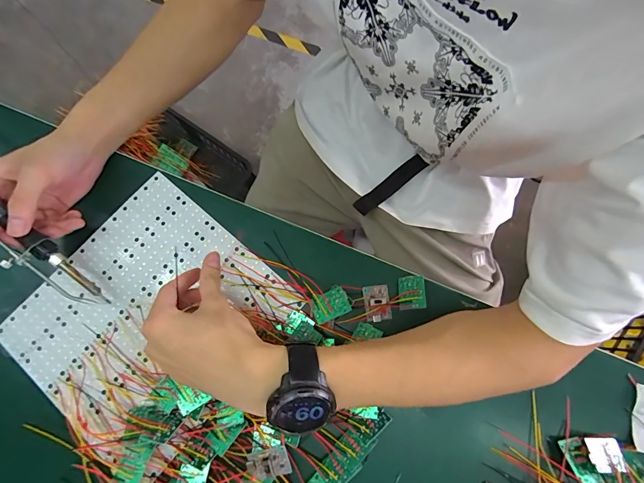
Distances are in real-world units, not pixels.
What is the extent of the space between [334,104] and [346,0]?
0.607 feet

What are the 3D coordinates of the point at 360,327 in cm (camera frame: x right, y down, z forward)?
(3.9, 8.7, 34.8)

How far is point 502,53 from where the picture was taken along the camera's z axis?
0.269 meters

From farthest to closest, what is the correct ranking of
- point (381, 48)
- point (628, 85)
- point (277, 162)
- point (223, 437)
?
point (277, 162) > point (381, 48) > point (223, 437) > point (628, 85)

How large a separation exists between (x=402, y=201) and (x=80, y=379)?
0.437 meters

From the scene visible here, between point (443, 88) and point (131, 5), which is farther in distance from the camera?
point (131, 5)

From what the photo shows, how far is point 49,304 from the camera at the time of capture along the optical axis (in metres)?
0.364

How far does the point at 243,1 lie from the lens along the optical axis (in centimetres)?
42.1

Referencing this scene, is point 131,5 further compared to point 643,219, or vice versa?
point 131,5

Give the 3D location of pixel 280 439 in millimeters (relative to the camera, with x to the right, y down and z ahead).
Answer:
(-39, 183, 319)

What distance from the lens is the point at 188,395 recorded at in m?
0.314

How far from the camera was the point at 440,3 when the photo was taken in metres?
0.273

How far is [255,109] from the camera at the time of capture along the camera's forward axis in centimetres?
128.2

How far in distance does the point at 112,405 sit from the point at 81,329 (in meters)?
0.085

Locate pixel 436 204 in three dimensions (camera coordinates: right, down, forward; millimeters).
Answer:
(160, -52, 483)

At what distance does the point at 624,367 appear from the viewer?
13.53 inches

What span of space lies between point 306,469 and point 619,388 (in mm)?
315

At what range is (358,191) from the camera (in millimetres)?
516

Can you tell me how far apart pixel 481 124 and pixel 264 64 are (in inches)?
47.08

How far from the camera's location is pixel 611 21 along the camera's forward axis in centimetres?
19.4

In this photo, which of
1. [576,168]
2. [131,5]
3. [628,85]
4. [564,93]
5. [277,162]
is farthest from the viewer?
[131,5]

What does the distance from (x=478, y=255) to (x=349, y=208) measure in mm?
204

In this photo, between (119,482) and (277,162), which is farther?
(277,162)
